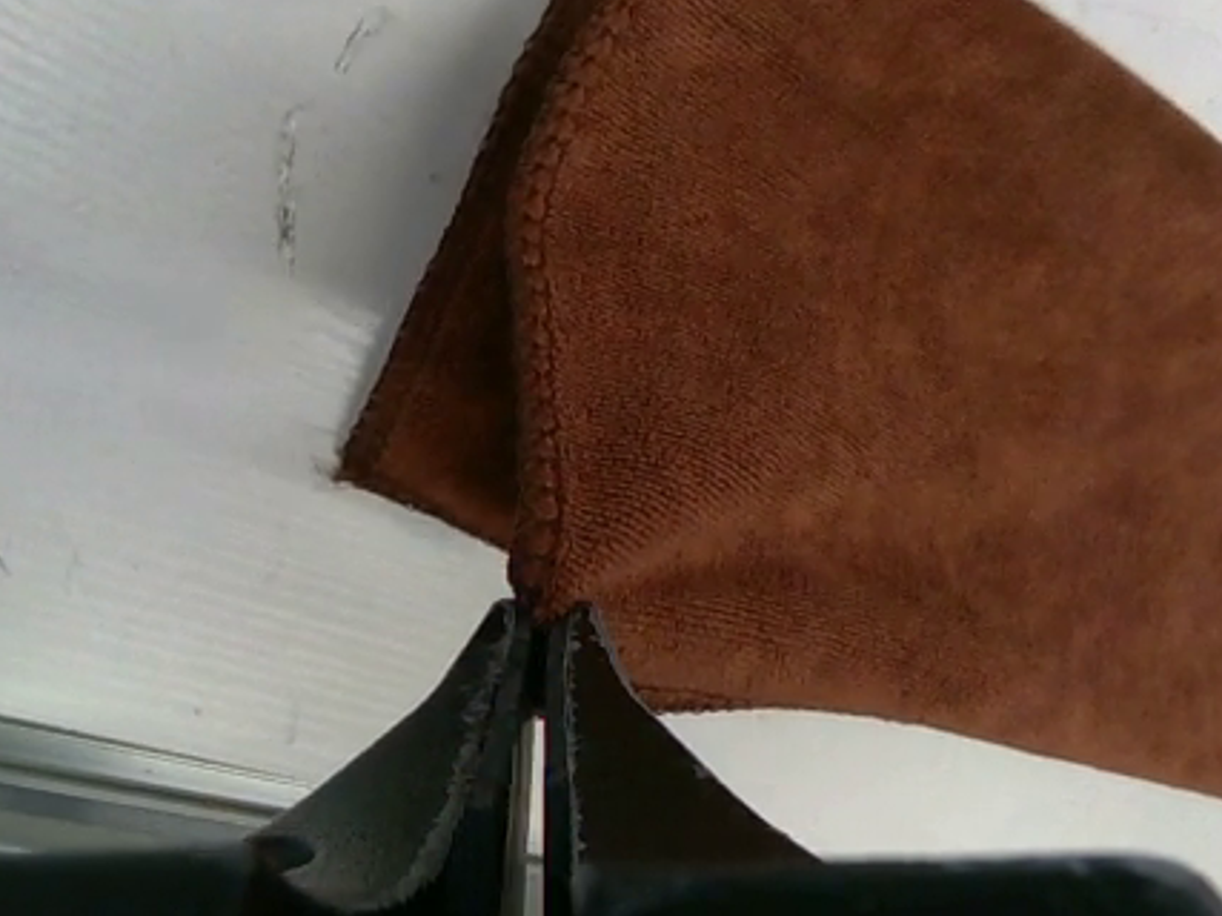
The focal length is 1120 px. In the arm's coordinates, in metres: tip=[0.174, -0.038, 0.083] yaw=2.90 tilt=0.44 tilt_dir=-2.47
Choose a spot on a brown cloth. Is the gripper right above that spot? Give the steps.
Brown cloth: pixel (851, 344)
Spot straight below the gripper: (458, 384)
Gap right in the picture ≈ 0.078 m
Gap up in the picture ≈ 0.001 m
Picture right, in the arm's axes = (cos(yaw), sin(yaw)) = (cos(2.90), sin(2.90)) = (-0.971, 0.239)
Picture up, in the arm's axes = (-sin(yaw), cos(yaw)) = (-0.239, -0.971)
Move = gap right × picture right + gap up × picture up = 0.078 × (-0.971, 0.239) + 0.001 × (-0.239, -0.971) = (-0.076, 0.018) m
Target = tip + move = (0.174, -0.038) + (-0.076, 0.018) = (0.098, -0.020) m
Length of the move = √((-0.076)² + 0.018²) = 0.078 m
Lined up (within 0.02 m)? 0.078 ≥ 0.02, so no
